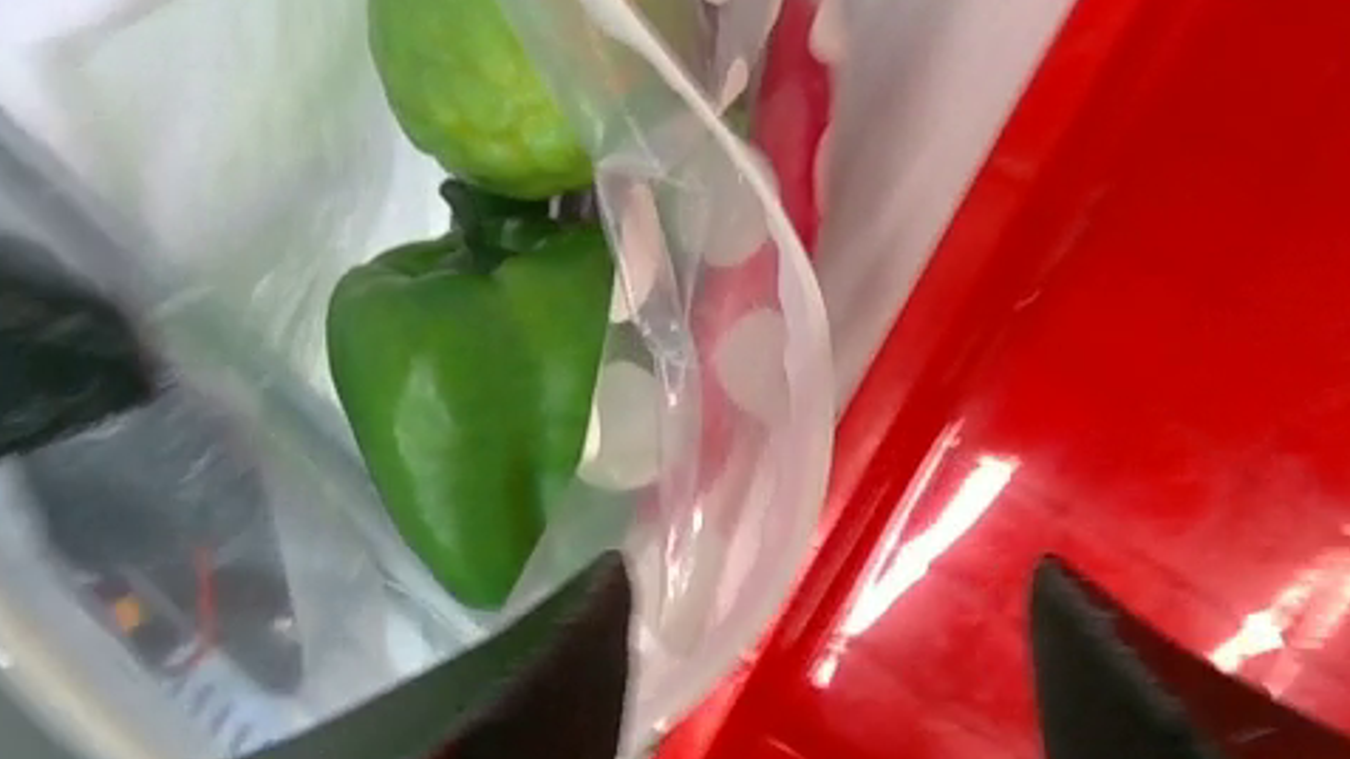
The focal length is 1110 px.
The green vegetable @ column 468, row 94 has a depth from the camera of 237 mm.
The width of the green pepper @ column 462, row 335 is 62 mm.
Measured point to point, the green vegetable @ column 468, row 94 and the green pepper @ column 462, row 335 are 51 mm apart.
